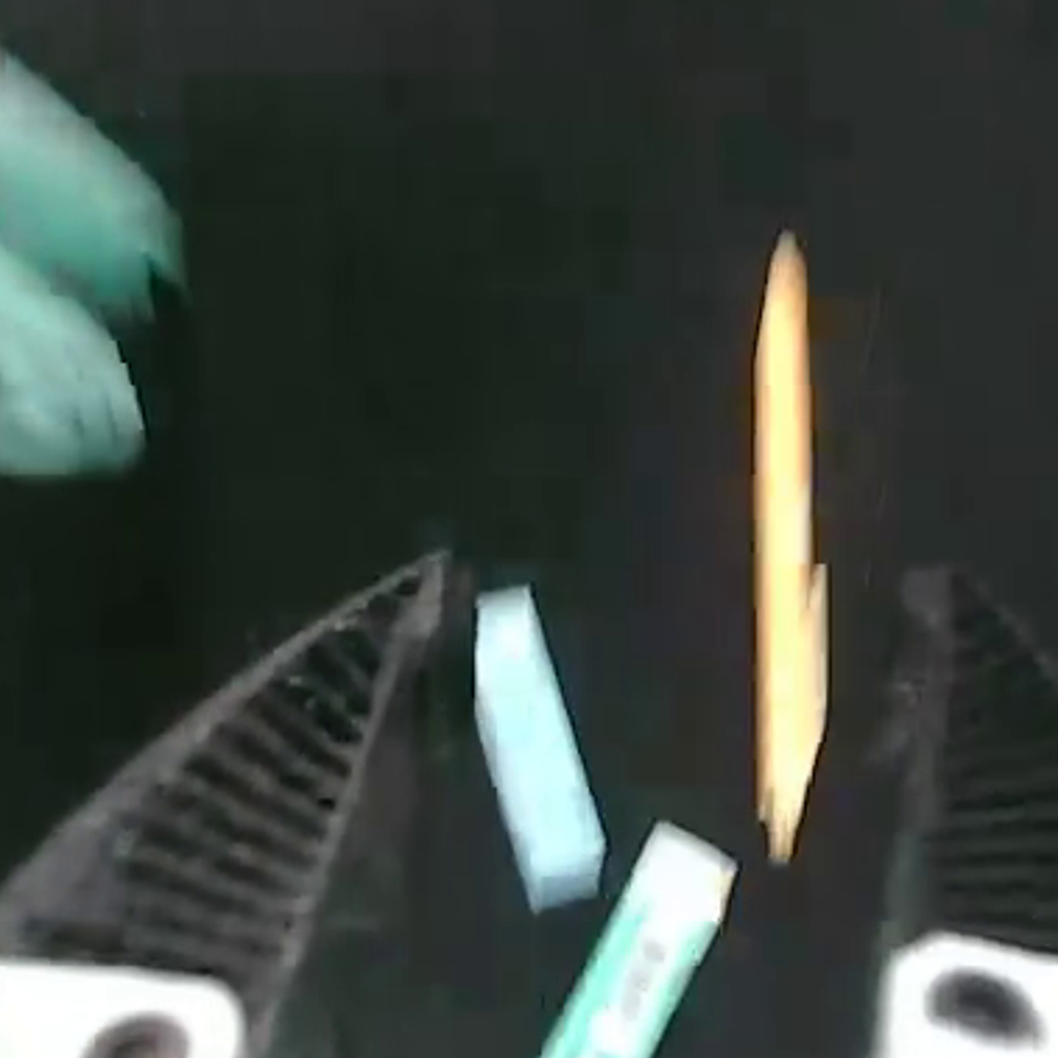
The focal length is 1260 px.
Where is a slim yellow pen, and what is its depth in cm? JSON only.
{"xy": [785, 517], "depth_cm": 31.6}
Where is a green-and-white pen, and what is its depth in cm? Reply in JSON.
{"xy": [626, 992], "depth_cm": 28.1}
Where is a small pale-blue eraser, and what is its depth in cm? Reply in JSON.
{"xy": [534, 746], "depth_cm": 29.1}
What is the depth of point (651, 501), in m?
0.31
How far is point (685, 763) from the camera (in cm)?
29.5
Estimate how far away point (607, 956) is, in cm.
28.2
